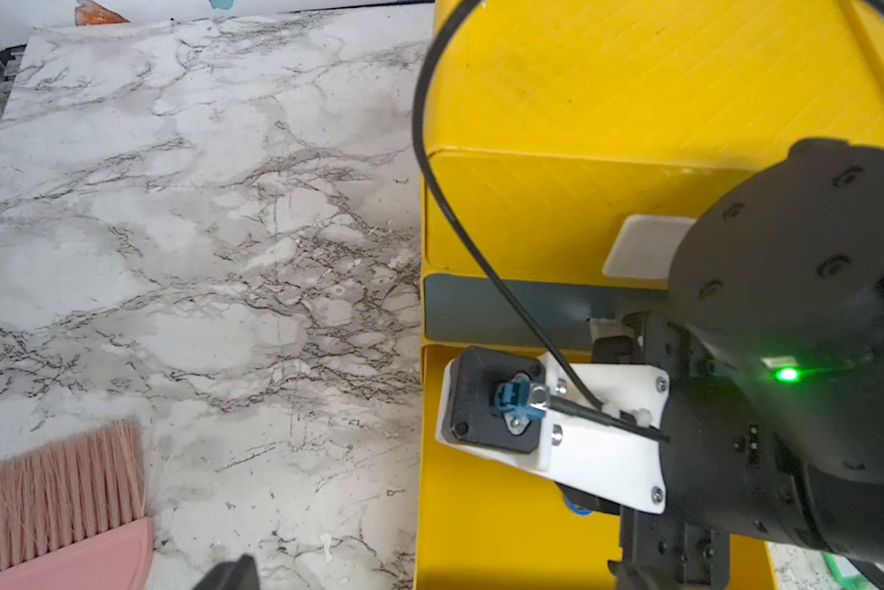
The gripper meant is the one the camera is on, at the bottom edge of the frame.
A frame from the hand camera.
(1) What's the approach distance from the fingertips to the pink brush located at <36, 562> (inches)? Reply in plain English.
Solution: The approach-axis offset between the TCP and the pink brush located at <36, 562> is 5.7 in.
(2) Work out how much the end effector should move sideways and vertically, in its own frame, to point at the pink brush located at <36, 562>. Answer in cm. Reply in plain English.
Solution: The alignment correction needed for the pink brush located at <36, 562> in the gripper frame is 23.1 cm to the left and 18.7 cm down.
